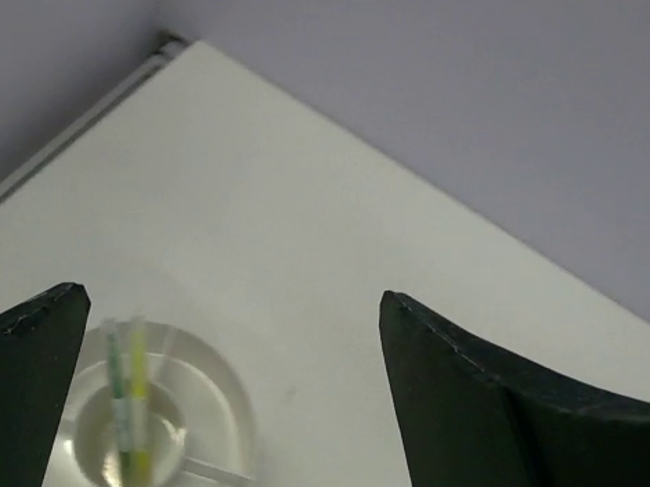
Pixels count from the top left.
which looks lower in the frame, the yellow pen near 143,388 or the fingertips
the yellow pen near 143,388
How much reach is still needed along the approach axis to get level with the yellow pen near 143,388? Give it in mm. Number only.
45
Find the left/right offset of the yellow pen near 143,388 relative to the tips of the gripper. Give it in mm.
55 left
